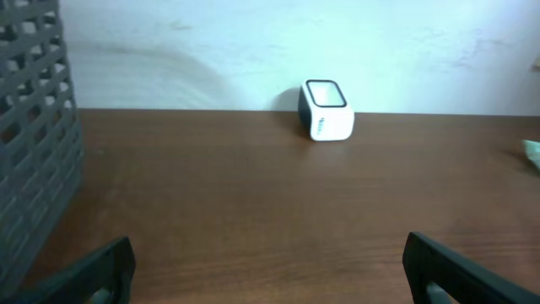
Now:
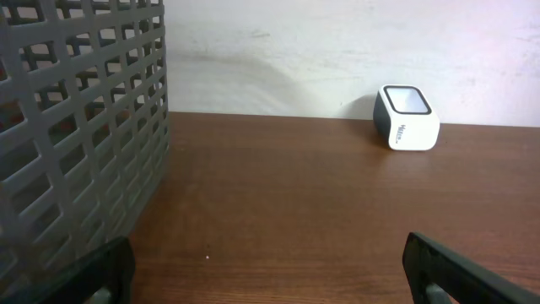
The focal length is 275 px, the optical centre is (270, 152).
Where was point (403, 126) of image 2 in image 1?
[323, 118]
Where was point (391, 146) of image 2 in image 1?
[313, 138]
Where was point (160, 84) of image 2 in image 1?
[65, 86]
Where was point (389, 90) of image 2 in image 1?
[310, 84]
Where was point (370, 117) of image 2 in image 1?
[296, 109]
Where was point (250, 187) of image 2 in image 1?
[176, 188]
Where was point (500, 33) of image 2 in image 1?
[401, 33]
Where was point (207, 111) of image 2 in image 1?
[129, 107]
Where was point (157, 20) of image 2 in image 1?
[53, 15]
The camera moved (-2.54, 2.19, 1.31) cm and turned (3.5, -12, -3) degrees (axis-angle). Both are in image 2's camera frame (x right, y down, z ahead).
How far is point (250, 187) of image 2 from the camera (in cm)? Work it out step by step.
Same point in image 1: (176, 188)
Lens distortion: small
Without the rotation = (176, 188) rotated by (-3.5, 12, 3) degrees = (234, 200)
Shift in x = 234 - 250 = -16 px
Pixels from centre = 234 - 270 = -36 px
Depth = (focal length * move right - pixels from centre * move ahead) / shift = (275 * (-2.54) - (-36) * 1.31) / (-16) = (-698.5 - (-47.16)) / (-16) = -651.34 / (-16) = 40.7 cm
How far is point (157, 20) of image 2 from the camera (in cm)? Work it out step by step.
Same point in image 1: (53, 15)
Lens distortion: small
Without the rotation = (53, 15) rotated by (-3.5, 12, 3) degrees = (144, 42)
Shift in y = 42 - 20 = 22 px
Pixels from centre = 42 - 152 = -110 px
Depth = (focal length * move down - pixels from centre * move ahead) / shift = (275 * 2.19 - (-110) * 1.31) / 22 = (602.25 - (-144.1)) / 22 = 746.35 / 22 = 33.9 cm
